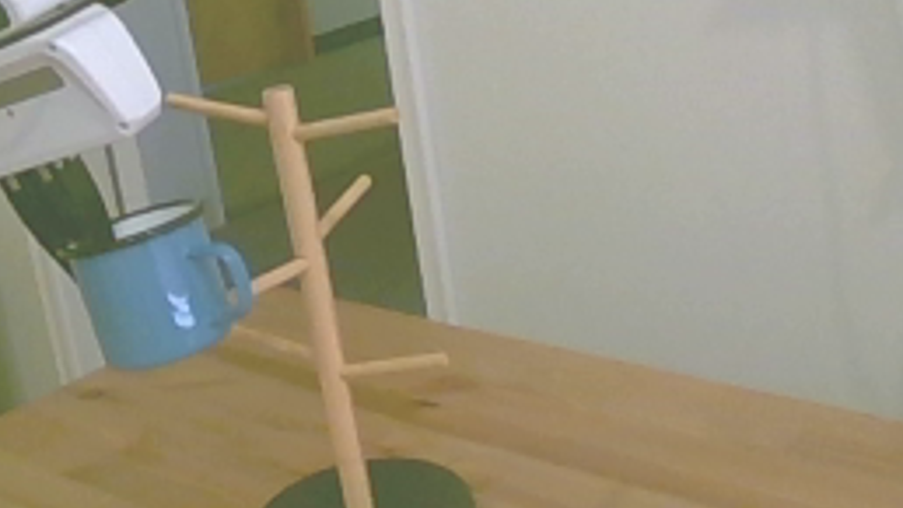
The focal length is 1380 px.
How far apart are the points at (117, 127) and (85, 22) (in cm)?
5.9
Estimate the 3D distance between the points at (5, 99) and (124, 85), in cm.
7.8
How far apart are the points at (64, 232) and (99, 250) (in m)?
0.023
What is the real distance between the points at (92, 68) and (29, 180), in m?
0.112
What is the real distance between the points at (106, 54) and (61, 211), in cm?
11.8
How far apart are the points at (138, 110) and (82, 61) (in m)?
0.041
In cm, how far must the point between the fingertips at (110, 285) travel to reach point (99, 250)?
2.9
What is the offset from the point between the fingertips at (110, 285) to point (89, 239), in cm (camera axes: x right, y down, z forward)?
-0.6, -3.0, -2.5
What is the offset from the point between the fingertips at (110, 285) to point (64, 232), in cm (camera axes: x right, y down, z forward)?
-2.0, -3.4, -2.4
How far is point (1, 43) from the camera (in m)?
0.746
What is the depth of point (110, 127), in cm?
75.8
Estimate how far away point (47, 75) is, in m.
0.761
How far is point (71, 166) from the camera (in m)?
0.809
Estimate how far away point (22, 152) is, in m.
0.792
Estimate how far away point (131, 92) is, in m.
0.757
